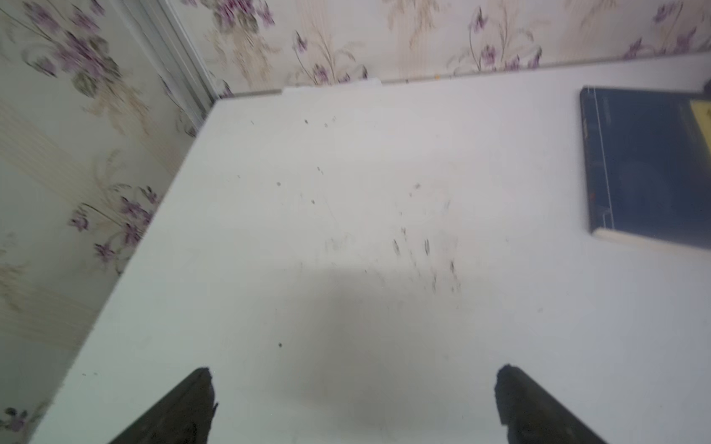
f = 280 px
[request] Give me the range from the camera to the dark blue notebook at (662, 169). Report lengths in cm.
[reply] 22.6 centimeters from the camera.
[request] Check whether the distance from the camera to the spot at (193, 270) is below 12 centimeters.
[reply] no
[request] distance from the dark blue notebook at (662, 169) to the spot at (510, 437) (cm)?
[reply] They're about 27.0 centimeters apart.
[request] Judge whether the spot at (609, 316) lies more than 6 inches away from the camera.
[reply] yes
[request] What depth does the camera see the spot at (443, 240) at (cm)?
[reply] 23.3 centimeters or so.
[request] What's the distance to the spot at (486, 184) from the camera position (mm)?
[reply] About 259 millimeters.
